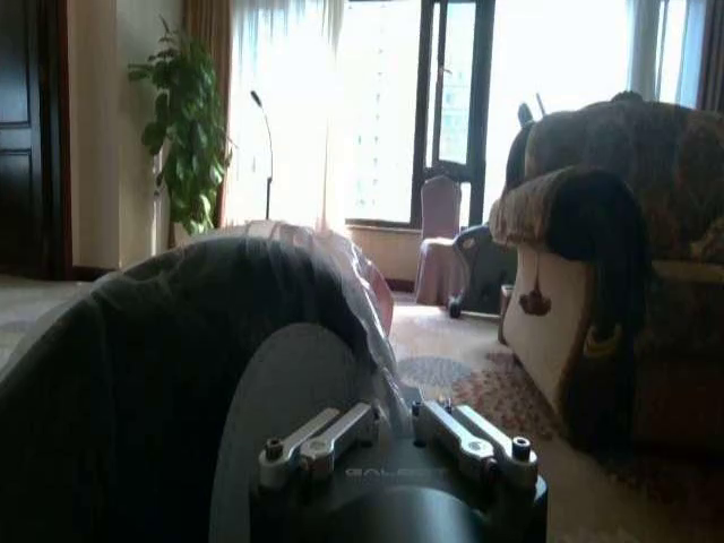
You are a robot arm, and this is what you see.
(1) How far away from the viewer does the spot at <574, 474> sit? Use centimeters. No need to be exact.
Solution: 101 centimeters
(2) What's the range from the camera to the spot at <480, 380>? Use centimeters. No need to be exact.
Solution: 162 centimeters
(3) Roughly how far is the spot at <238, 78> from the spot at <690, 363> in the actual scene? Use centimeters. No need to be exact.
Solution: 403 centimeters
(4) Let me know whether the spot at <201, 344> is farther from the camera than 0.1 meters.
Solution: yes
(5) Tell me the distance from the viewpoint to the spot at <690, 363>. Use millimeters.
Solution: 1053 millimeters
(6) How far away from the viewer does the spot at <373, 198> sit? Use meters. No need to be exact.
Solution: 3.93 meters
